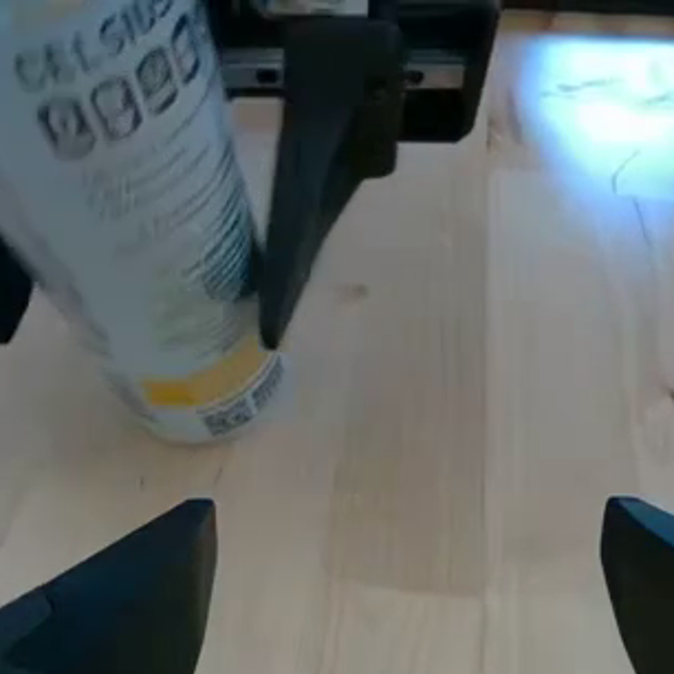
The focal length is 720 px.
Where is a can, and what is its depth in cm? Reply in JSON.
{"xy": [60, 89], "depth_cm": 12.4}
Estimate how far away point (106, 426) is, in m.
0.241
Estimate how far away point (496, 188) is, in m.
0.336
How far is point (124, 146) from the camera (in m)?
0.138
